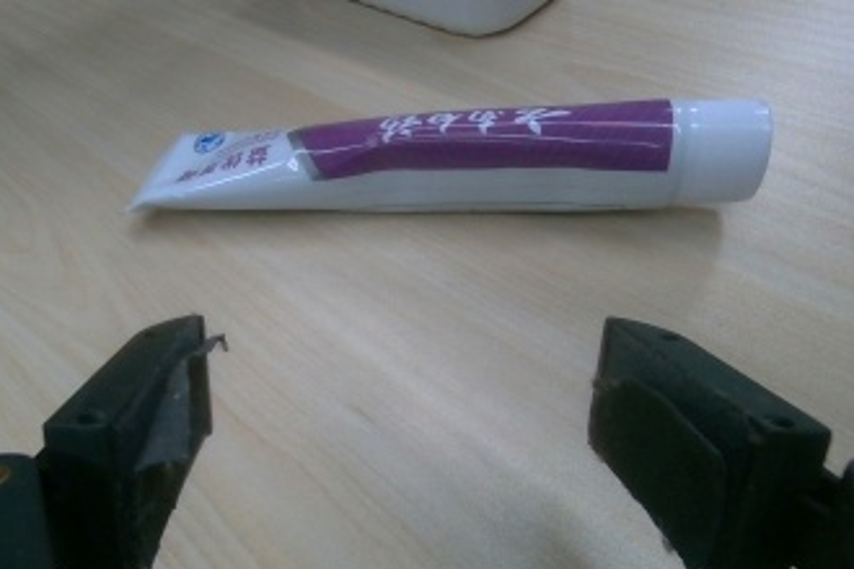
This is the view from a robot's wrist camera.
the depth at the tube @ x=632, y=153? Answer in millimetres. 151 mm, roughly.
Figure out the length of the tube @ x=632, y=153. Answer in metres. Somewhere around 0.194 m.
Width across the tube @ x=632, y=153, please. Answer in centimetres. I'd estimate 3.0 cm.
